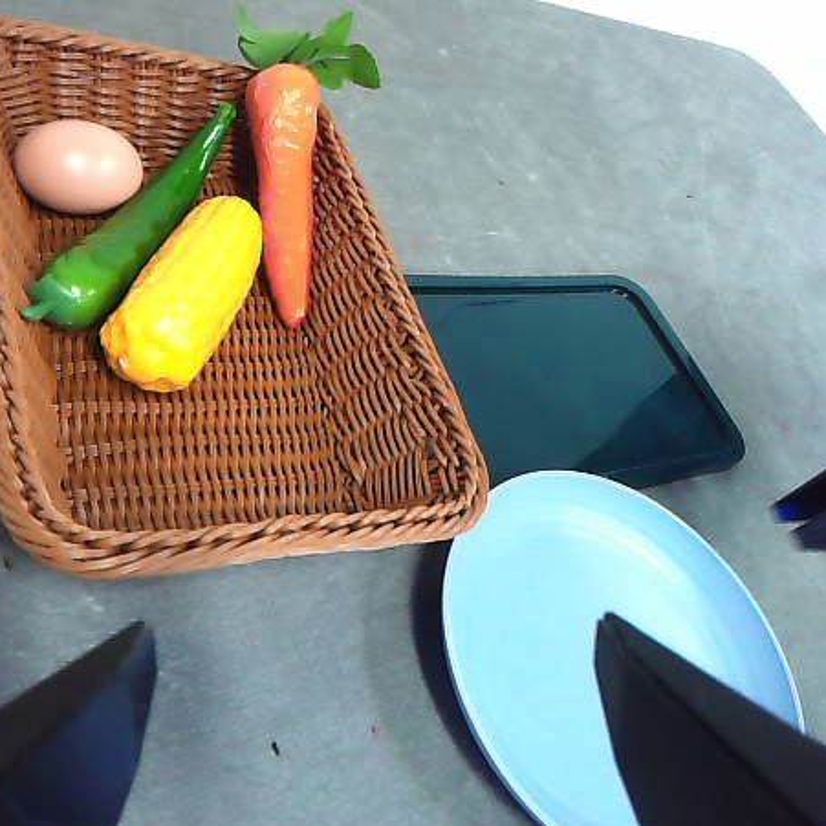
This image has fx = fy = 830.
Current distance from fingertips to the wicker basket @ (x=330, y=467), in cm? Close to 28.3cm.
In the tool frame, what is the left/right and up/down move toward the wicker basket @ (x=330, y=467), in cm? It's 2.4cm to the left and 8.3cm down in the gripper's frame.
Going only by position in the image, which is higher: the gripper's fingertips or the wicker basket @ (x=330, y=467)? In the image, the wicker basket @ (x=330, y=467) appears higher than the gripper's fingertips.
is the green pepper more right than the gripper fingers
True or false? false
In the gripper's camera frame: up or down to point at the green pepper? In the picture, up.
